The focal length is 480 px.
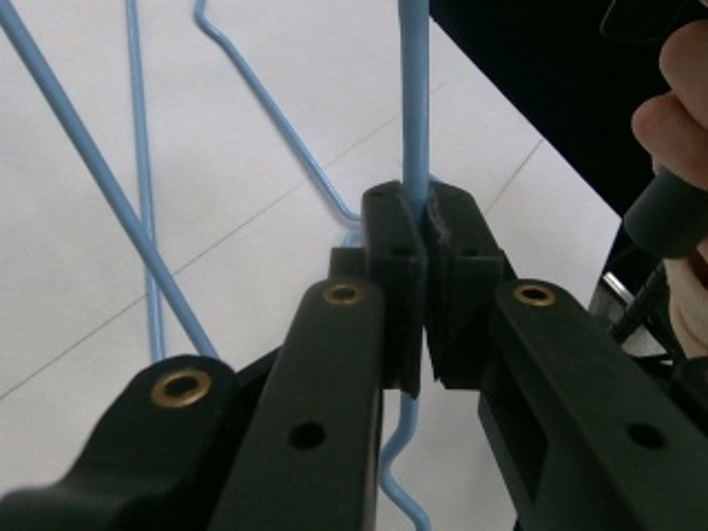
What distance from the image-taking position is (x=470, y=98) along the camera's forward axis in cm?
39.4

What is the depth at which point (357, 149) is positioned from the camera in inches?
11.80

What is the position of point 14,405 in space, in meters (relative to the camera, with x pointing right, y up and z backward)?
(-0.111, -0.046, -0.162)

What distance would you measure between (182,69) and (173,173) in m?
0.068

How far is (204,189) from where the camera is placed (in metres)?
0.234

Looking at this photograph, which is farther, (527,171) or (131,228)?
(527,171)

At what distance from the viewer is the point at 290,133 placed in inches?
10.77

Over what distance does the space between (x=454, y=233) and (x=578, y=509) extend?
53mm

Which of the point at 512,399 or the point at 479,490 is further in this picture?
the point at 479,490

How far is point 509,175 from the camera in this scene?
374mm

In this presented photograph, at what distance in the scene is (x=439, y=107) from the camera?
14.37 inches

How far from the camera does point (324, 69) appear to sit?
0.317 meters

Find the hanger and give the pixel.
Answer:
(414, 100)

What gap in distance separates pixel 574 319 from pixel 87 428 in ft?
0.544

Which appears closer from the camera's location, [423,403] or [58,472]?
[58,472]

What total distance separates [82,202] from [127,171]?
0.081 ft

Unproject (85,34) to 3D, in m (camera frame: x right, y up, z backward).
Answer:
(-0.129, 0.112, -0.238)

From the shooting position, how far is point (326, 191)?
270 millimetres
